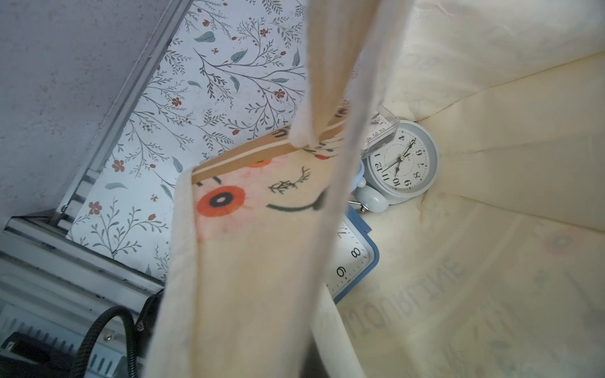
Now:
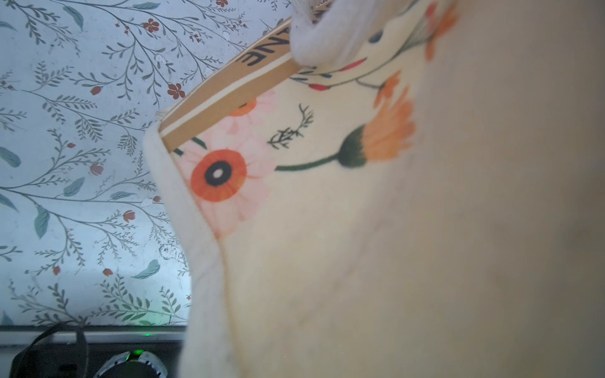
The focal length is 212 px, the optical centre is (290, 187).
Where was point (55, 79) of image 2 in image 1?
[214, 121]
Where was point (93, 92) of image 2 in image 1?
[233, 133]
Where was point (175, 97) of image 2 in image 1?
hidden
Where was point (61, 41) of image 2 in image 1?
[224, 97]
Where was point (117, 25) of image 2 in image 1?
[258, 91]
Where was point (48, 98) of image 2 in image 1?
[207, 132]
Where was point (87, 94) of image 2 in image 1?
[229, 133]
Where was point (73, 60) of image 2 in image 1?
[227, 110]
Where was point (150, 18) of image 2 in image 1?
[280, 88]
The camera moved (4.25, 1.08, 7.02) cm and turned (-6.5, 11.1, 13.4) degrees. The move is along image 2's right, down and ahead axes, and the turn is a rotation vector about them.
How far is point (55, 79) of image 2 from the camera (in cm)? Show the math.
Match in image 1: (214, 121)
Lens distortion: small, but non-square pixels can throw off triangulation
Depth ≈ 22.0 cm
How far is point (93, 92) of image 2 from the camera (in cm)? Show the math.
Match in image 1: (233, 133)
Lens distortion: small
With the camera's turn undone = (233, 133) rotated by (6.5, -11.1, -13.4) degrees = (168, 123)
Disparity in x = 168 - 93 = 75 px
Pixels from centre = 168 - 290 = -122 px
Depth = (focal length * move right - pixels from centre * move ahead) / disparity = (212 * 4.25 - (-122) * 7.02) / 75 = (901 - (-856.44)) / 75 = 1757.44 / 75 = 23.4 cm
